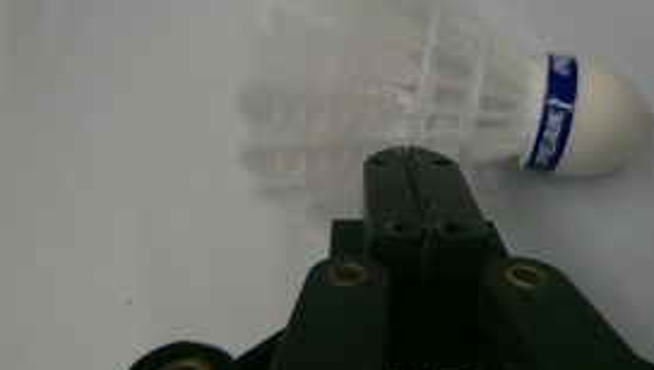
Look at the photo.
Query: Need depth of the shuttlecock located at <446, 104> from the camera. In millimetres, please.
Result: Approximately 112 millimetres.
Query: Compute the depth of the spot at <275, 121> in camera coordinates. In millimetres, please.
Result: Approximately 154 millimetres.
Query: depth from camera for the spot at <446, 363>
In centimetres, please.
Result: Approximately 7.7 centimetres.
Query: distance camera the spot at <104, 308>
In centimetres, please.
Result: Approximately 15.2 centimetres.
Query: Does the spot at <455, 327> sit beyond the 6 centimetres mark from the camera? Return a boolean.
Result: True
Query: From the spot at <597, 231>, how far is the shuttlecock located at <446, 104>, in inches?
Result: Approximately 1.8 inches.
